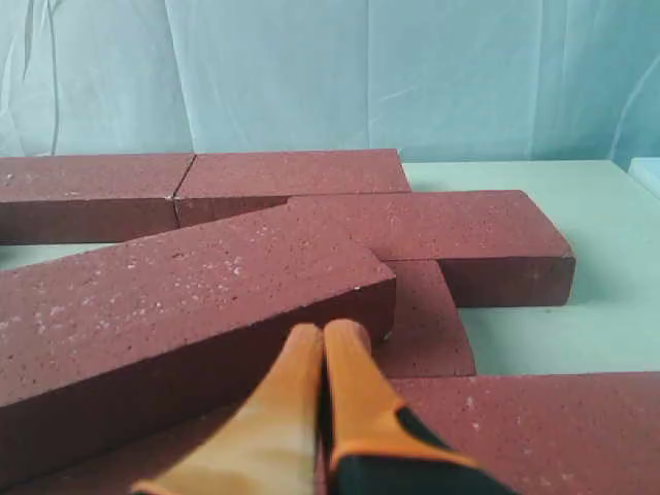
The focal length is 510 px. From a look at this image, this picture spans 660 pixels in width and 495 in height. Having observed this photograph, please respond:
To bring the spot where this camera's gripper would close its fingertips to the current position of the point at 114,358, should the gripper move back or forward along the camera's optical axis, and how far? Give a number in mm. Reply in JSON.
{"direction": "forward", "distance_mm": 123}

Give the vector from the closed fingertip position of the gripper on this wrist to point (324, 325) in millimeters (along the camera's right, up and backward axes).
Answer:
(-2, -25, -167)

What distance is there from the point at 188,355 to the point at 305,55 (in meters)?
0.494

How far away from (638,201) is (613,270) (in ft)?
0.539

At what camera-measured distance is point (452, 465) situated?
66 millimetres

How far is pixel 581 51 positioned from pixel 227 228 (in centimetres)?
52.8

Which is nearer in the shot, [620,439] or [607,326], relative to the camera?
[620,439]

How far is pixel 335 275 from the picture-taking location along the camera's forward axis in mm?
300

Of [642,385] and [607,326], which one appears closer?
[642,385]

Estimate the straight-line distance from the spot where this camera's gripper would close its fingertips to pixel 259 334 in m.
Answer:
0.156

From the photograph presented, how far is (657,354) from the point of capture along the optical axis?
0.381 m

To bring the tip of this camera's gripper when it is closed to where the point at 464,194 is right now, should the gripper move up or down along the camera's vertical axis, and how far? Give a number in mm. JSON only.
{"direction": "up", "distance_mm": 62}

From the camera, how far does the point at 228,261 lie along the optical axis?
0.314 m

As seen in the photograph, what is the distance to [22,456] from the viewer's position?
0.236 metres

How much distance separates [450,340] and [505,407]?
0.203 ft

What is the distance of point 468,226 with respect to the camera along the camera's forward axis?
44.8 cm

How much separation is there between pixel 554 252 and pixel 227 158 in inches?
14.48

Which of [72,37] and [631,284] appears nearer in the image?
[631,284]

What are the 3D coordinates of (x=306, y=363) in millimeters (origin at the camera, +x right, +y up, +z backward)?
(-4, -26, -96)

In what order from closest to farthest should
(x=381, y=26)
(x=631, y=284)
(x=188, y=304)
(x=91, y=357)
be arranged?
1. (x=91, y=357)
2. (x=188, y=304)
3. (x=631, y=284)
4. (x=381, y=26)

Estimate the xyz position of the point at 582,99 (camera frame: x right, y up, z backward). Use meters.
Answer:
(0.331, 0.164, -0.668)

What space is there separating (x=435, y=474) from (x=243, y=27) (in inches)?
25.75

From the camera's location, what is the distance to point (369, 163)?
57.7cm

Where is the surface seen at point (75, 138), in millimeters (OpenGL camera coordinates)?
(-360, 124, -732)

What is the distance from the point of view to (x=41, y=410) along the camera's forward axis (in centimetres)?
22.9

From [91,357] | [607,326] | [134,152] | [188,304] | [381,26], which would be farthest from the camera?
[134,152]

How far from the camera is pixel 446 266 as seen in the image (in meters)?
0.407
